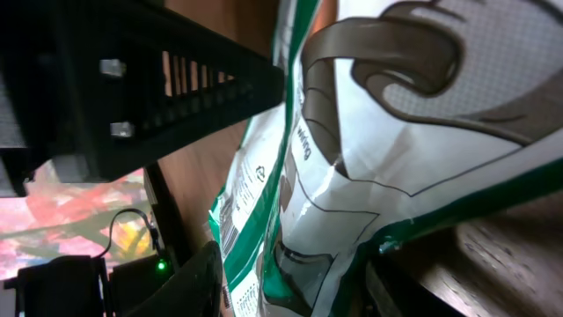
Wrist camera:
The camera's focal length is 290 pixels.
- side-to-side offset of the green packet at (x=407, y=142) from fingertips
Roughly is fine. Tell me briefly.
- 0.03 m right, more or less.
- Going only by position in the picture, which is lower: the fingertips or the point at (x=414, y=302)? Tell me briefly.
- In the picture, the point at (x=414, y=302) appears lower than the fingertips.
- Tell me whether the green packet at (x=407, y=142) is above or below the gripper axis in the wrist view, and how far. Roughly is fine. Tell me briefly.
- About 0.05 m up.
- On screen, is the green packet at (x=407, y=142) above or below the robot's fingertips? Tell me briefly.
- In the image, the green packet at (x=407, y=142) is above the robot's fingertips.
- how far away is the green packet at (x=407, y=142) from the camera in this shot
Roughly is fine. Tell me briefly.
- Looks like 0.07 m.
